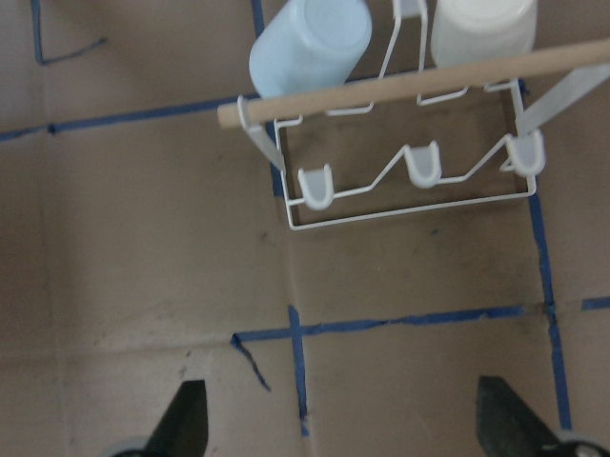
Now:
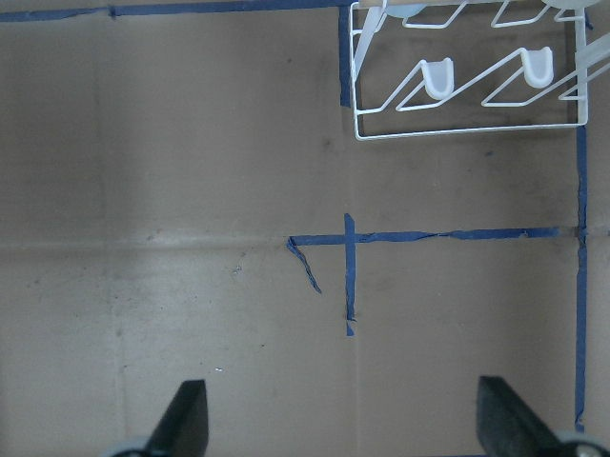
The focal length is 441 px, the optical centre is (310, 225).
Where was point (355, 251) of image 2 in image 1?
[303, 345]
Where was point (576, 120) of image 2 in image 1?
[526, 189]
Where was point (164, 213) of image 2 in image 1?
[109, 317]
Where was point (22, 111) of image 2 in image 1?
out of view
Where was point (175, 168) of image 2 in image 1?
[117, 272]
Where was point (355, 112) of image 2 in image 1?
[287, 203]
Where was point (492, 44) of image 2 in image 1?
[424, 120]
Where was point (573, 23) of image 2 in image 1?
[508, 90]
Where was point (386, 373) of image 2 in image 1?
out of view
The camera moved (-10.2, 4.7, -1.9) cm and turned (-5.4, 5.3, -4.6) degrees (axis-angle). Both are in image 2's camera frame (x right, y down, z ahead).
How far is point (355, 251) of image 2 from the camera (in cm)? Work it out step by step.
Same point in image 1: (303, 345)
Lens distortion: small
With the camera's turn undone = (303, 345) rotated by (5.4, -5.3, 4.6) degrees = (255, 299)
Disparity in x = 255 − 355 = -100 px
Pixels from centre = 255 − 310 = -55 px
Depth = (focal length × move right − pixels from centre × move ahead) ÷ disparity = (441 × (-10.2) − (-55) × (-1.9)) ÷ (-100) = (-4498.2 − 104.5) ÷ (-100) = -4602.7 ÷ (-100) = 46.0 cm
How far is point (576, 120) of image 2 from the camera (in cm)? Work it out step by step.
Same point in image 1: (526, 189)
Lens distortion: small
With the camera's turn undone = (526, 189) rotated by (5.4, -5.3, 4.6) degrees = (483, 164)
Disparity in x = 483 − 576 = -93 px
Pixels from centre = 483 − 310 = 173 px
Depth = (focal length × move right − pixels from centre × move ahead) ÷ disparity = (441 × (-10.2) − 173 × (-1.9)) ÷ (-93) = (-4498.2 − (-328.7)) ÷ (-93) = -4169.5 ÷ (-93) = 44.8 cm
